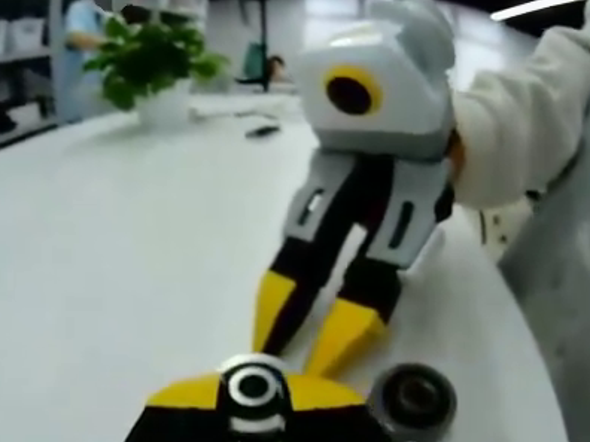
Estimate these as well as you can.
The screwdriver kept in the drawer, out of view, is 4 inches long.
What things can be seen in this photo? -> There is a white table with a potted plant, a grey and yellow hand-held gripper, a dark round ring-like part, a person's sleeved arm, and shelves in the background.
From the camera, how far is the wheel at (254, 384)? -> 4.7 inches
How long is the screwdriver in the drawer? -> The screwdriver in the drawer is 4 inches long.
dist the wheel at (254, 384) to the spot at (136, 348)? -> 3.0 inches
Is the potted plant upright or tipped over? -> The potted plant is upright.
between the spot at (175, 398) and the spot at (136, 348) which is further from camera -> the spot at (136, 348)
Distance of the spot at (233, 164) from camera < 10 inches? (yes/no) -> no
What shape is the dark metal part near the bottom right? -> Round, like a ring
